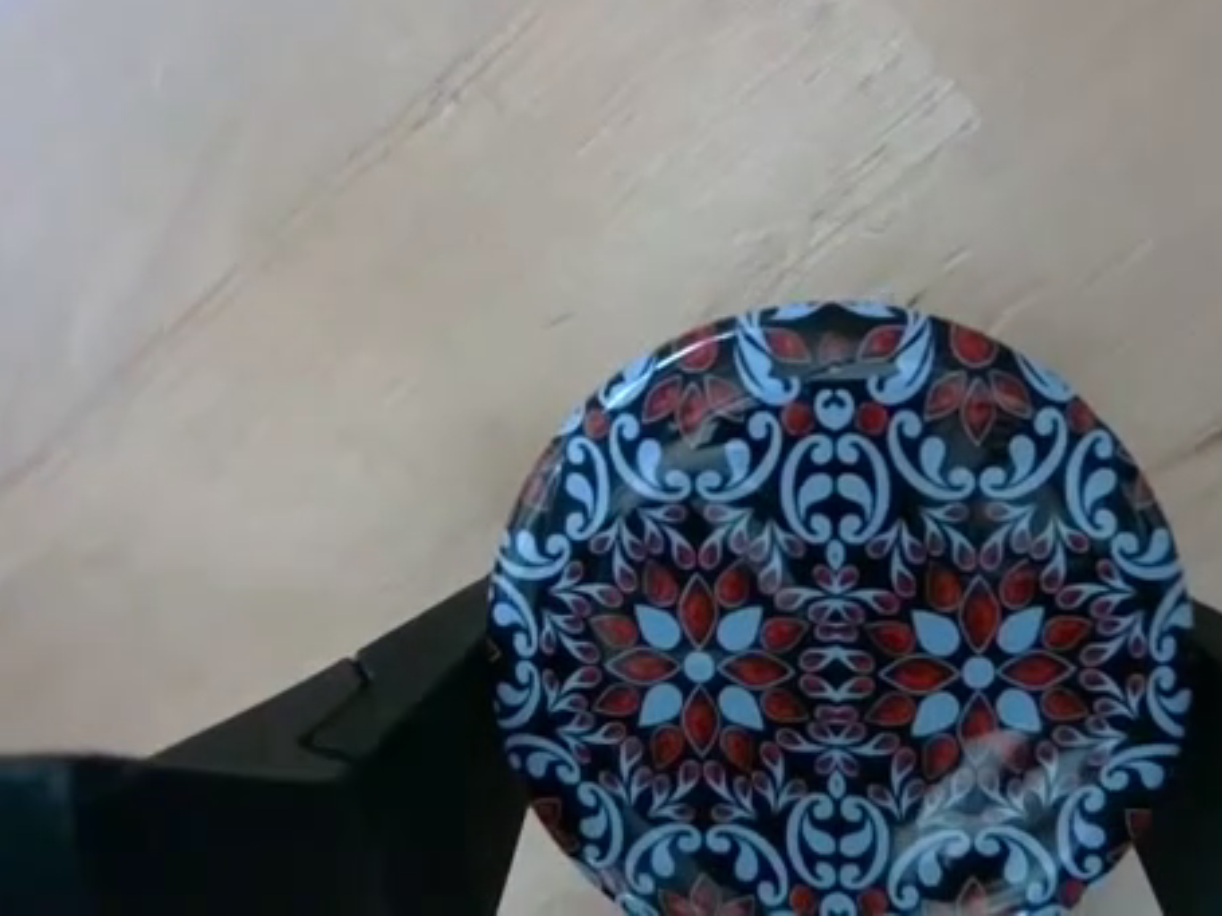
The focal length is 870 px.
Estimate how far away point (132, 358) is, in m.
0.116
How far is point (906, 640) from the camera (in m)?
0.076
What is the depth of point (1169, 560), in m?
0.076
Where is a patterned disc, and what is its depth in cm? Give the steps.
Position in the image: (839, 594)
Edge pixels: (492, 609), (1188, 609)
Span in pixels = 1188 − 492 = 696 px
Actual span ≈ 6.2 cm
Distance = focal length × actual span / span in pixels = 870 × 6.2 / 696 = 7.8 cm
